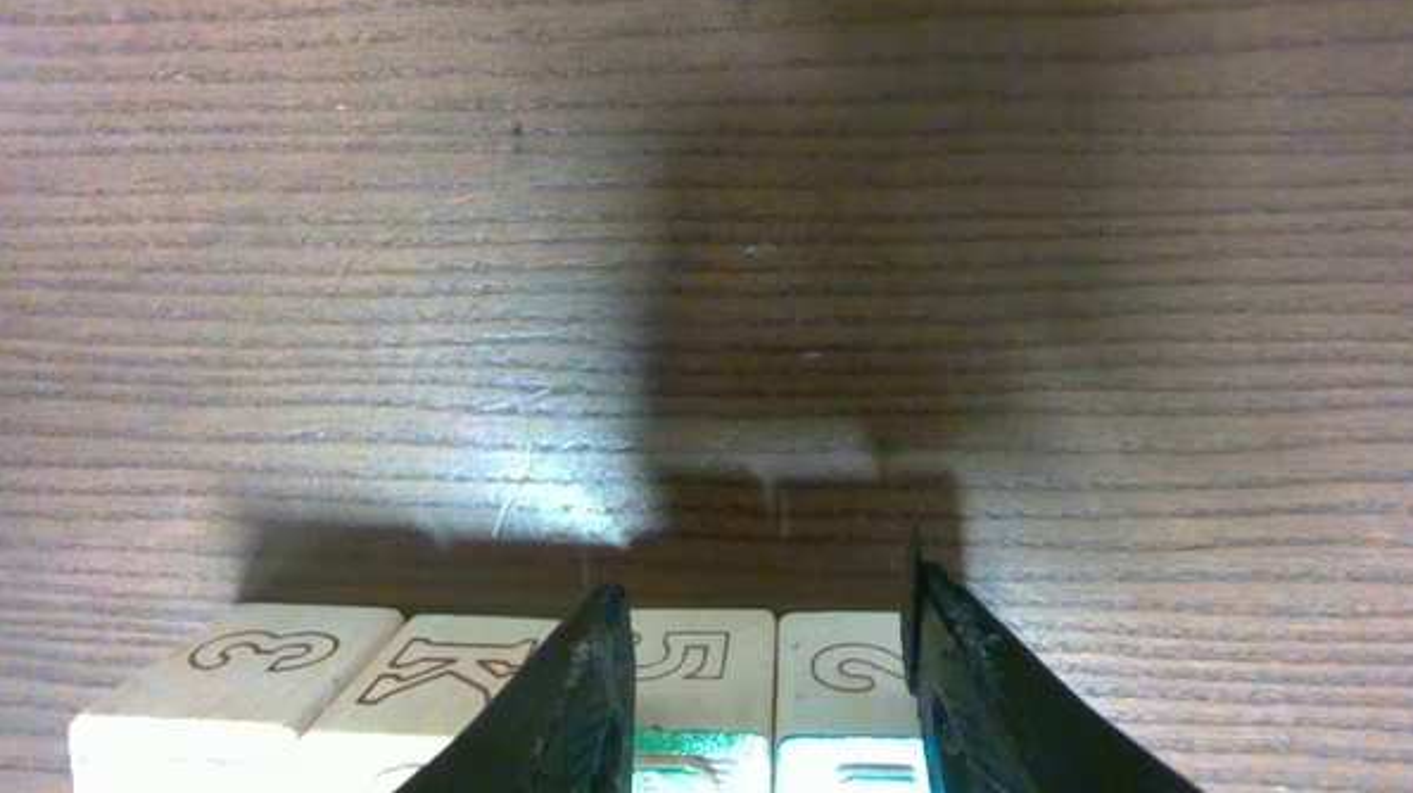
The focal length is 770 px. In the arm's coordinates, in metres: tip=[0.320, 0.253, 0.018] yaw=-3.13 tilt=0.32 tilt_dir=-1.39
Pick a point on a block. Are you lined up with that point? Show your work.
Block: at (195, 730)
Where the gripper would land: (759, 563)
Error right in the image: about -0.072 m
Error up in the image: about -0.013 m
Image right, in the arm's axes = (cos(yaw), sin(yaw)) = (cos(-3.13), sin(-3.13)) = (-1.000, -0.012)
Image up, in the arm's axes = (-sin(yaw), cos(yaw)) = (0.012, -1.000)
Move = error right * image right + error up * image up = -0.072 * (-1.000, -0.012) + (-0.013) * (0.012, -1.000) = (0.072, 0.014) m
Target = tip + move = (0.320, 0.253) + (0.072, 0.014) = (0.392, 0.267) m
Distance to move = sqrt(0.072^2 + 0.014^2) = 0.073 m
Lined up (within 0.02 m)? 0.073 >= 0.02, so no
